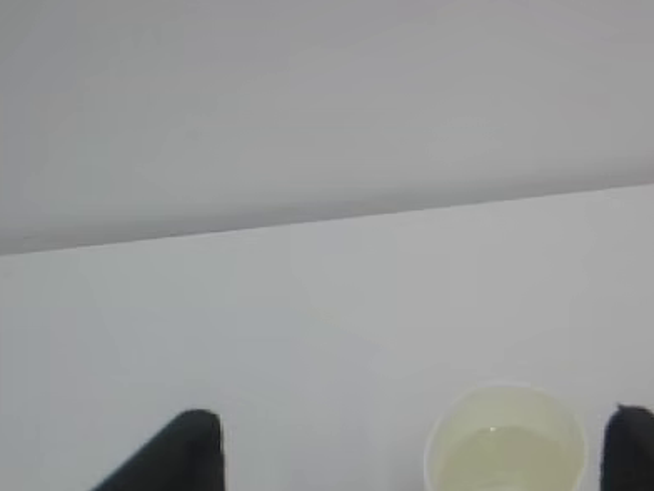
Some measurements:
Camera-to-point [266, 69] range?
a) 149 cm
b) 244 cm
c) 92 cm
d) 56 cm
d)
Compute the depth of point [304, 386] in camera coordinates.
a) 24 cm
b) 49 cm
b)
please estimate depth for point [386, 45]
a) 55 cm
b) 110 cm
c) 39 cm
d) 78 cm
a)
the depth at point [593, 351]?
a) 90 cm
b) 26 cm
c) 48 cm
c)
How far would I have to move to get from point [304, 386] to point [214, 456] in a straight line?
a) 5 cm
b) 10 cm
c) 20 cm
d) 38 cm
d)
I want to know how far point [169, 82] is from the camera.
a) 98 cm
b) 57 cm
b)
